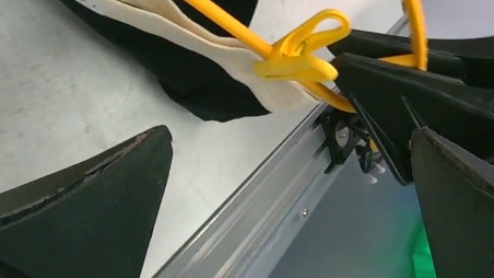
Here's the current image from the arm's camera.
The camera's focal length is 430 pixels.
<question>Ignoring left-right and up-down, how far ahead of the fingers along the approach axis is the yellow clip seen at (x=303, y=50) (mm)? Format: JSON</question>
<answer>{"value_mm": 57}</answer>
